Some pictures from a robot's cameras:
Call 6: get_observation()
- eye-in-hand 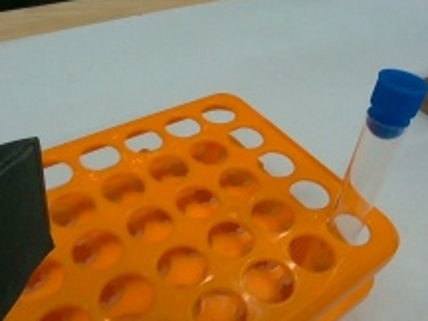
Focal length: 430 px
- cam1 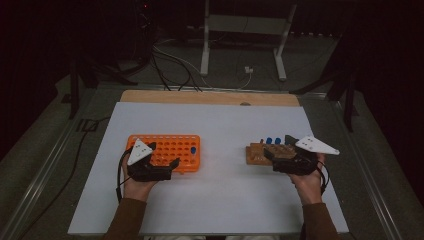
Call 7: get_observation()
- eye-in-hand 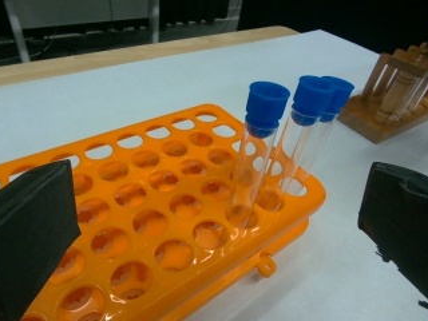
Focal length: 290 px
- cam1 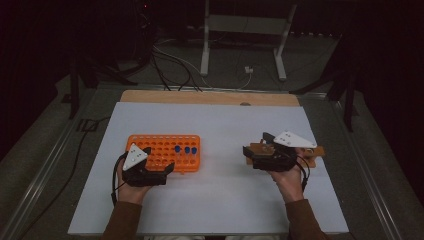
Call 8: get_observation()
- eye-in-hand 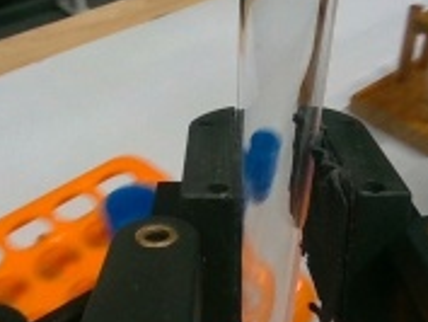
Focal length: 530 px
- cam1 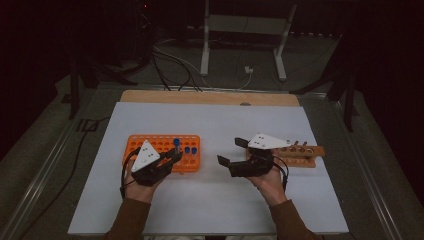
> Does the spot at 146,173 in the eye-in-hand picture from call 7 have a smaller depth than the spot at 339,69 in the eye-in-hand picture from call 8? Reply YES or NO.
YES
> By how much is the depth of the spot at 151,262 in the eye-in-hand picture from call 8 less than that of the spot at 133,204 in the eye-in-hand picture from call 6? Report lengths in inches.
4.3 inches
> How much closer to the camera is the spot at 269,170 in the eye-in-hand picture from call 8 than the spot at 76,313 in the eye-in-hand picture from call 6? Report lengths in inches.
2.6 inches
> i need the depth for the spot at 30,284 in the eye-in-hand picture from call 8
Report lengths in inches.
8.0 inches
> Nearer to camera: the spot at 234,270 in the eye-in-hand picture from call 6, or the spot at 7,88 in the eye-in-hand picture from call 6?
The spot at 234,270 in the eye-in-hand picture from call 6
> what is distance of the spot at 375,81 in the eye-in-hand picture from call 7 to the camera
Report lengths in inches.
14.0 inches
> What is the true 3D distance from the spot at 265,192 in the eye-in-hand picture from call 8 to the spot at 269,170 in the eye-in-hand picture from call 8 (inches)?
0.2 inches
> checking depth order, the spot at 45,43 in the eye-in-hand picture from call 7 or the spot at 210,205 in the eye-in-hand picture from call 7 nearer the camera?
The spot at 210,205 in the eye-in-hand picture from call 7
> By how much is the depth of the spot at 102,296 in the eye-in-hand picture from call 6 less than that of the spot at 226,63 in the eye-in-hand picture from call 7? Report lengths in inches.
11.3 inches
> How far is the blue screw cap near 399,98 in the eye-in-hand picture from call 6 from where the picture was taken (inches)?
5.3 inches
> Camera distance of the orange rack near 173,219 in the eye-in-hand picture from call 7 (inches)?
6.1 inches
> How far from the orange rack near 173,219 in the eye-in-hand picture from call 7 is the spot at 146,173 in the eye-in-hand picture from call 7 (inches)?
1.5 inches
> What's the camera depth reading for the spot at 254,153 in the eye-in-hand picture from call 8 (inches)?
3.1 inches
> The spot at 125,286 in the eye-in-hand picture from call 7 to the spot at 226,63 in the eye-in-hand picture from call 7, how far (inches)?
14.7 inches
